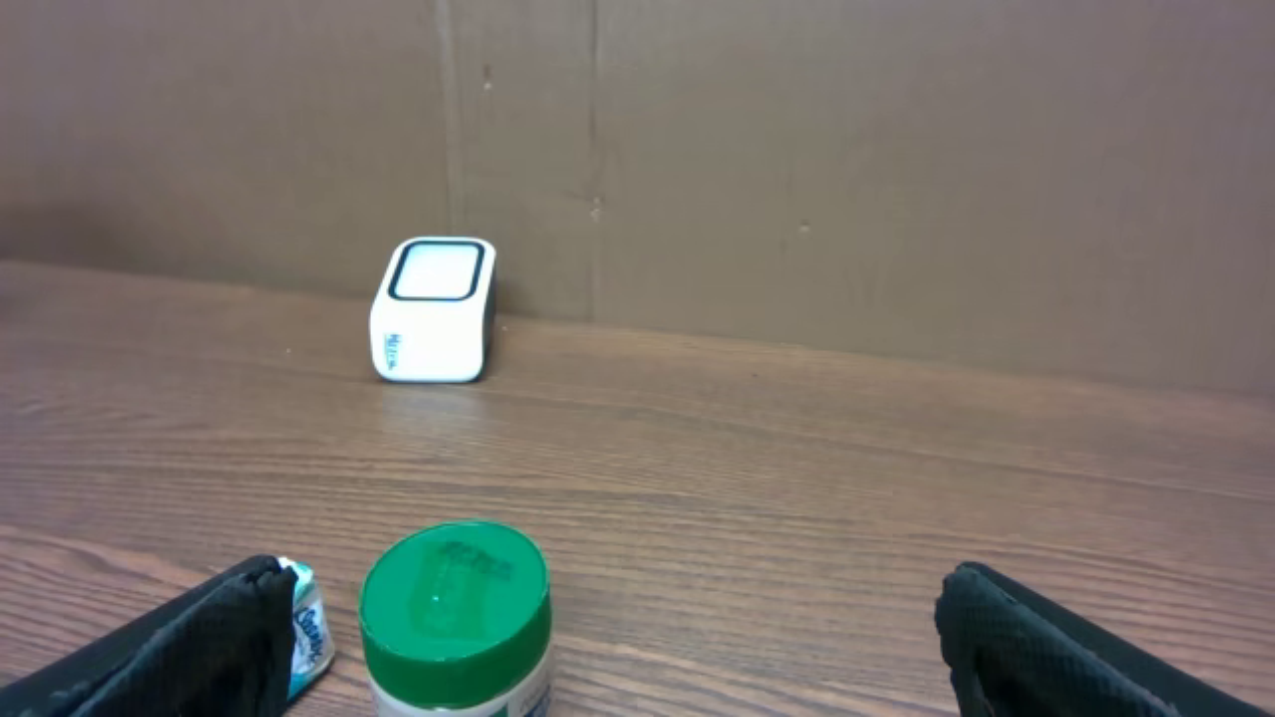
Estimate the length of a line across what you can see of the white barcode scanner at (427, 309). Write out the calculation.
Actual size ≈ 9.5 cm
Opposite edges: (371, 309), (493, 309)
Size in pixels = 493 − 371 = 122 px
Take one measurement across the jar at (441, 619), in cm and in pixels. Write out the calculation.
Actual size ≈ 6.1 cm
Opposite edges: (361, 619), (550, 619)
Size in pixels = 550 − 361 = 189 px
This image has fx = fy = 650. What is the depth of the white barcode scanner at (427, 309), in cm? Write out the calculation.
Distance from the camera = focal length × actual size ÷ size in pixels = 650 × 9.5 ÷ 122 = 50.6 cm
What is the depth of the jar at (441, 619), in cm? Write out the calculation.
Distance from the camera = focal length × actual size ÷ size in pixels = 650 × 6.1 ÷ 189 = 21.0 cm
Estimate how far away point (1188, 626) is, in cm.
32.7
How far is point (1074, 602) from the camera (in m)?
0.340
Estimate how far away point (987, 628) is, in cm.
8.3
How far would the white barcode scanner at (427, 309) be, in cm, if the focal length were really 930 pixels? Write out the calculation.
Distance from the camera = focal length × actual size ÷ size in pixels = 930 × 9.5 ÷ 122 = 72.4 cm
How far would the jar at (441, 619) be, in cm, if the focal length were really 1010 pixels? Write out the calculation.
Distance from the camera = focal length × actual size ÷ size in pixels = 1010 × 6.1 ÷ 189 = 32.6 cm
